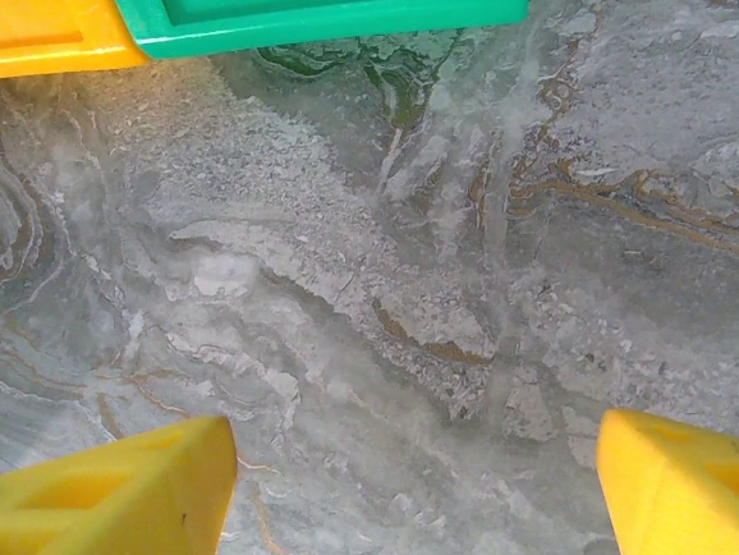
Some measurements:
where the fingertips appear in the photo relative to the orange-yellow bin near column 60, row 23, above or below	below
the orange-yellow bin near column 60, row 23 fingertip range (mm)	168
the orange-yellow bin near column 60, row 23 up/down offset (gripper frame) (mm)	up: 70
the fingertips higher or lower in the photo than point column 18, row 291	lower
